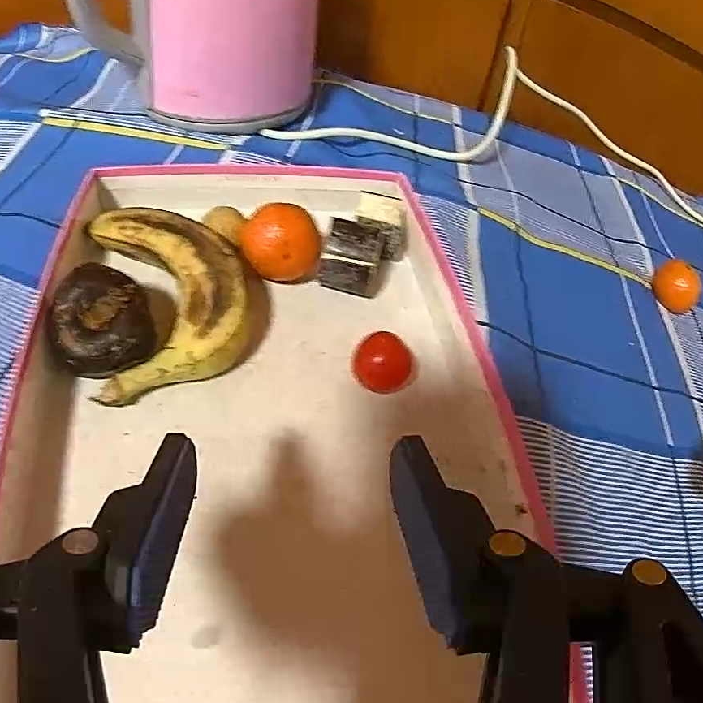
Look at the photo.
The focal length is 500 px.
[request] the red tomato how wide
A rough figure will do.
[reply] Probably around 26 mm.
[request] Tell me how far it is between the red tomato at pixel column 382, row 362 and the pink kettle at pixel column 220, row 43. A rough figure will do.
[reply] Close to 244 mm.
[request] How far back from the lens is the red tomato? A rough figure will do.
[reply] Roughly 201 mm.
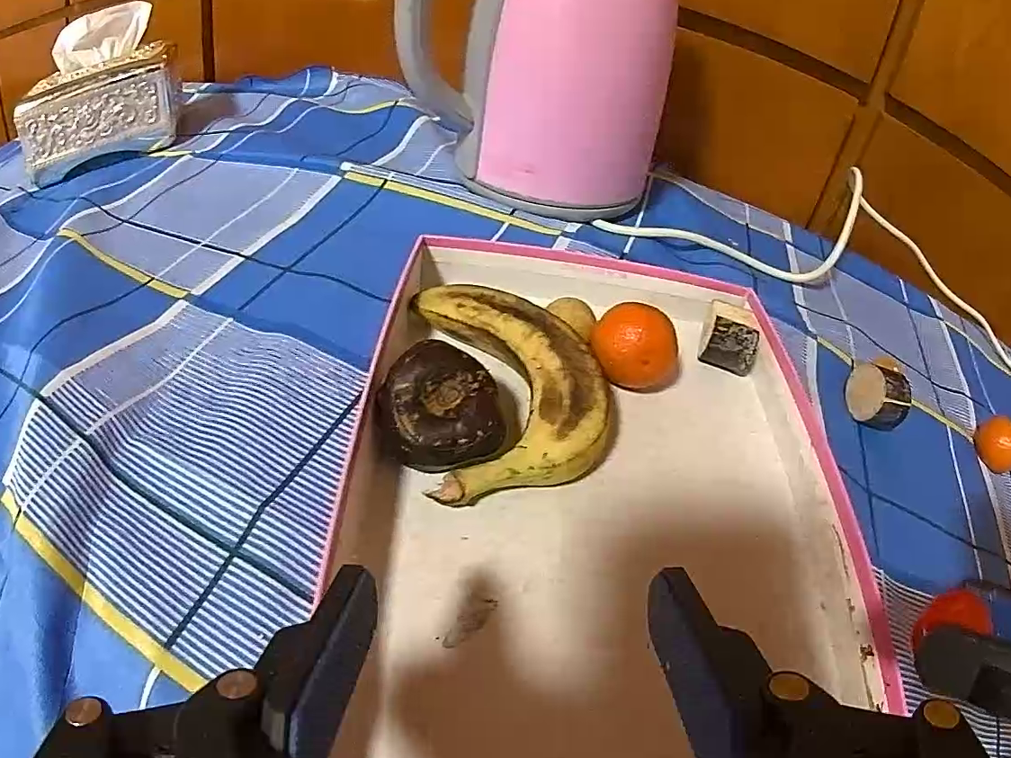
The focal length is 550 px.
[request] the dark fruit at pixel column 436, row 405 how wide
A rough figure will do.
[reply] Probably around 45 mm.
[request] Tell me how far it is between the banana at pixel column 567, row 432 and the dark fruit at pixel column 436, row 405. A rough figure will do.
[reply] Close to 49 mm.
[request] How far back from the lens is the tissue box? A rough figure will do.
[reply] Roughly 347 mm.
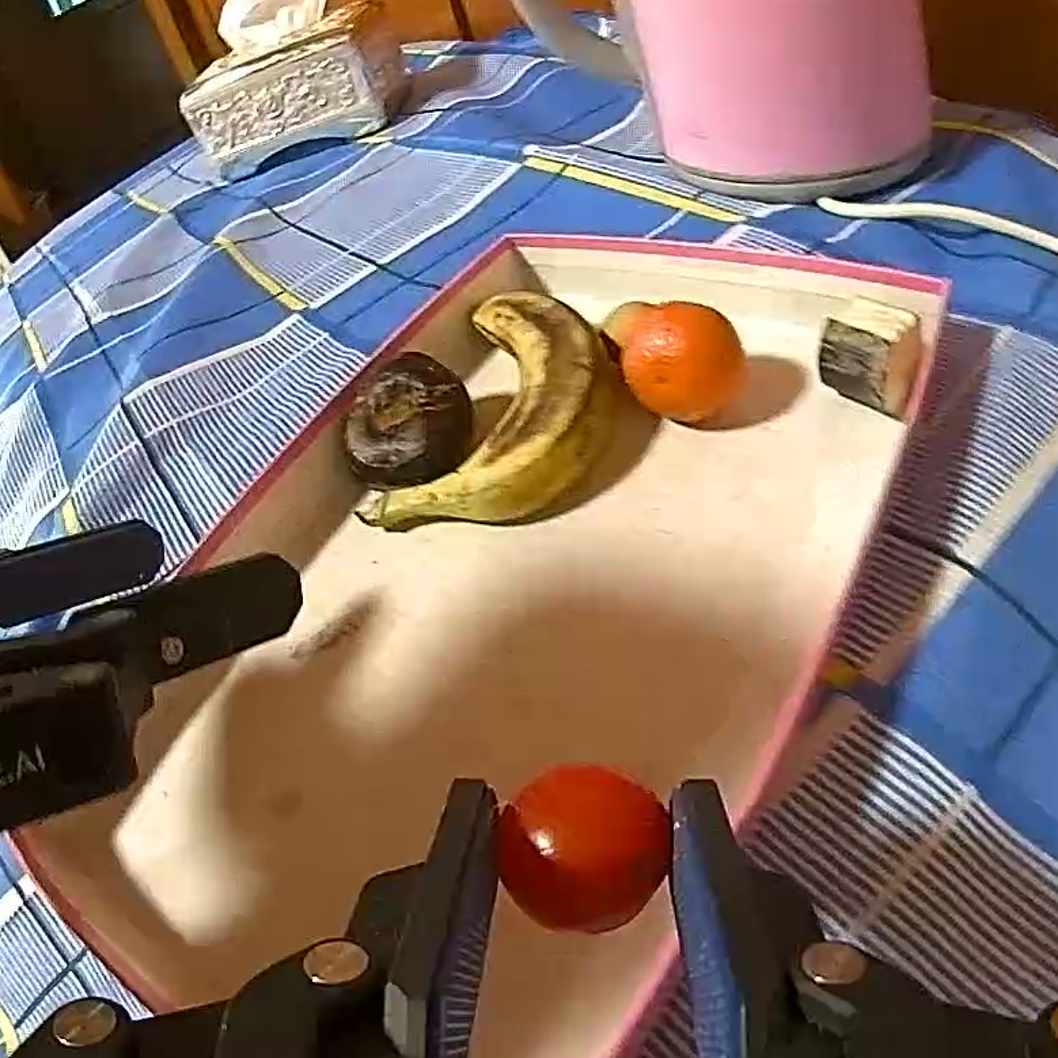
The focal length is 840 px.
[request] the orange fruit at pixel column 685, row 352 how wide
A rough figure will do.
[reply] Probably around 37 mm.
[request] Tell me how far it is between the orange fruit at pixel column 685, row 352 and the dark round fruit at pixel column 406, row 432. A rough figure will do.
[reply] Close to 94 mm.
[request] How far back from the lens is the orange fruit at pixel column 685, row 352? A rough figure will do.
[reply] Roughly 247 mm.
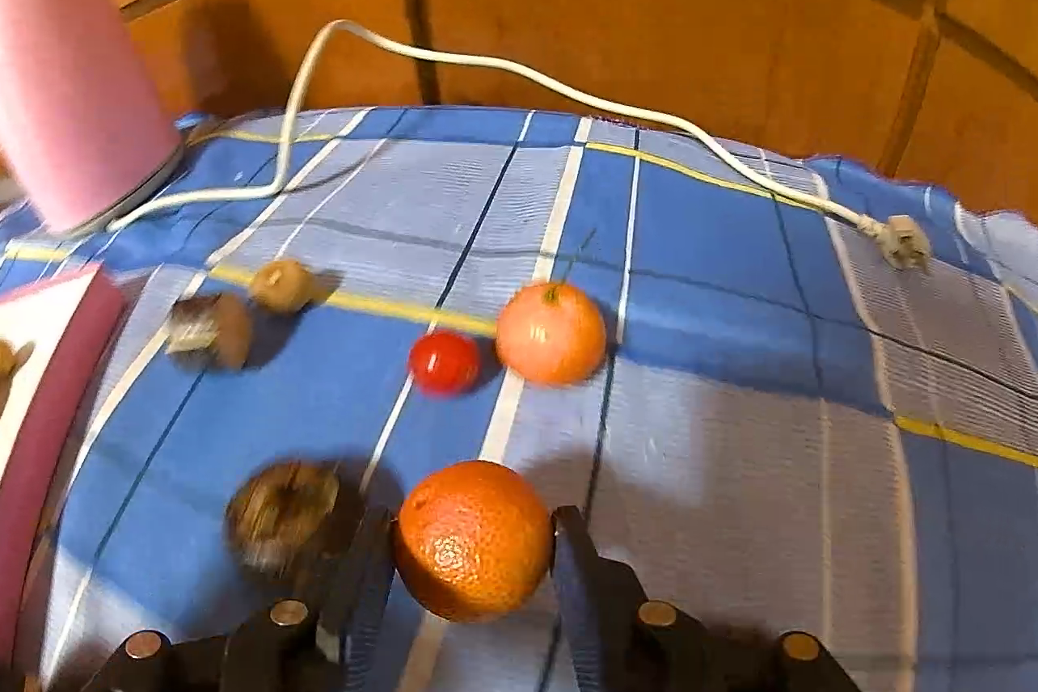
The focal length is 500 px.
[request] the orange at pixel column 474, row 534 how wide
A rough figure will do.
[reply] Probably around 35 mm.
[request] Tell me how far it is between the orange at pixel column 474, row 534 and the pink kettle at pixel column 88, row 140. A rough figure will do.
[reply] Close to 376 mm.
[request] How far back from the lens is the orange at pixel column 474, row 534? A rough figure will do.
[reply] Roughly 101 mm.
